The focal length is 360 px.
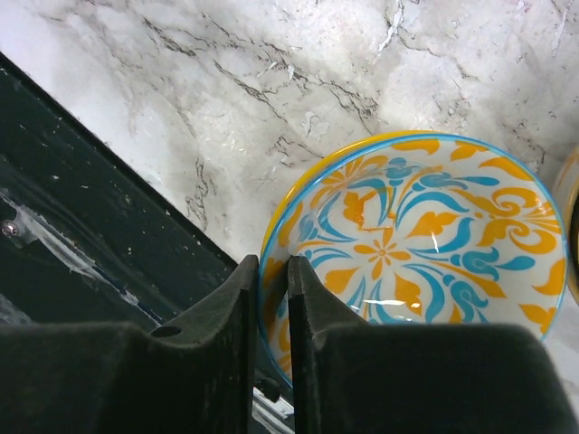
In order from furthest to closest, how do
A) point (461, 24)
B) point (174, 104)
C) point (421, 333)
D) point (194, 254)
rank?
1. point (194, 254)
2. point (174, 104)
3. point (461, 24)
4. point (421, 333)

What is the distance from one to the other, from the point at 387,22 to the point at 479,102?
0.060 meters

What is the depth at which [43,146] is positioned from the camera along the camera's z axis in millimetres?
201

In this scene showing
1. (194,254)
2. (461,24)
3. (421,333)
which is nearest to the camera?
(421,333)

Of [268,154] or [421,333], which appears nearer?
[421,333]

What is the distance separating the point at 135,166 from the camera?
199 millimetres

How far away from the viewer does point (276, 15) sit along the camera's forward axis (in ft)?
0.564

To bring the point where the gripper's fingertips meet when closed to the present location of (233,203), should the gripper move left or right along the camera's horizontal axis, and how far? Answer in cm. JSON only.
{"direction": "left", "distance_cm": 2.5}

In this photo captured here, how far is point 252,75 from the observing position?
0.593ft

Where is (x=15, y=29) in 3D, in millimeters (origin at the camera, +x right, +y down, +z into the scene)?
(-144, -99, 184)

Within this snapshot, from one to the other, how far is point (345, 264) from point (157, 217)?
11.2cm

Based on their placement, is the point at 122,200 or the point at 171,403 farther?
the point at 122,200

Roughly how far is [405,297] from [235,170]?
11.1cm

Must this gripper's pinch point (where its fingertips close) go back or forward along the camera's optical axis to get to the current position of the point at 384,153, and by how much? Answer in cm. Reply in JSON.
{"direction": "back", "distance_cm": 2.0}

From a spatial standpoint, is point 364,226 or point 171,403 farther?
point 364,226

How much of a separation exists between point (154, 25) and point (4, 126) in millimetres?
106

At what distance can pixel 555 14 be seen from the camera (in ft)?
0.532

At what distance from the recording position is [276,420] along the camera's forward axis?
0.240 meters

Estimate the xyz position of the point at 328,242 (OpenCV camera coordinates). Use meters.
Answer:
(0.018, 0.011, 0.168)

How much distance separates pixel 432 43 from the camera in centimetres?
17.0

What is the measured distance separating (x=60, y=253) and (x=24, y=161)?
5.8 cm

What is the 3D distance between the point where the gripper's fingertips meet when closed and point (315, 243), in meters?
0.025

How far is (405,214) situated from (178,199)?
12.3cm

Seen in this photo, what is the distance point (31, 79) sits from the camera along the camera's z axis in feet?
0.632

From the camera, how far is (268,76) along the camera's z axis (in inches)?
7.09

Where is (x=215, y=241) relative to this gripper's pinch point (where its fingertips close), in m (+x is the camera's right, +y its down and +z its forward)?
(-0.037, -0.005, 0.059)

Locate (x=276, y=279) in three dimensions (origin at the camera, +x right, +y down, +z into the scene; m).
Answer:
(-0.006, 0.023, 0.136)
